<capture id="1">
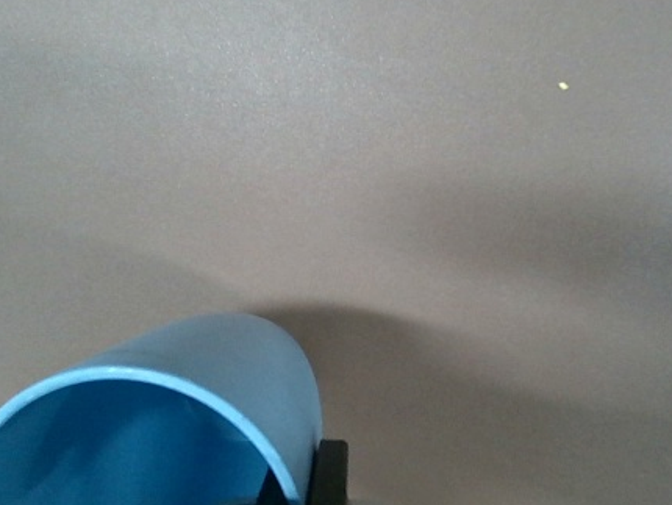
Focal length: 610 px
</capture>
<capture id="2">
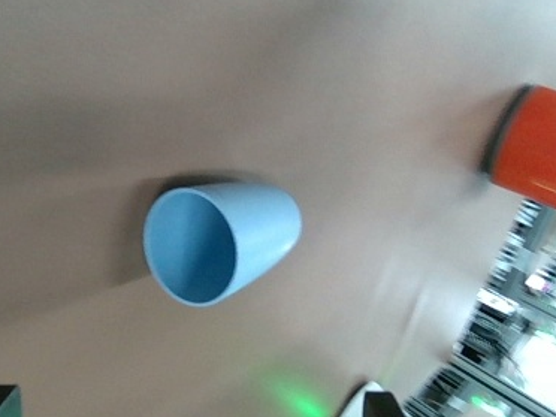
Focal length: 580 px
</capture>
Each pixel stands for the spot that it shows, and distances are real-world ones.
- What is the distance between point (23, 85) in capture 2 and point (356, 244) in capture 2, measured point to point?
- About 50.1 cm.
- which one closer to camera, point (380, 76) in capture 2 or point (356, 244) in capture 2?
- Looks like point (380, 76) in capture 2.
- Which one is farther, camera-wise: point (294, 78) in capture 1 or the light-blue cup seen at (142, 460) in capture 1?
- Point (294, 78) in capture 1.
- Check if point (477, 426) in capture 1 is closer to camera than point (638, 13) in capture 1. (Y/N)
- N
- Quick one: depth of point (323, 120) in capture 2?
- 52.0 cm.
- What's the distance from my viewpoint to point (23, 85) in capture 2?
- Somewhere near 27.1 cm.
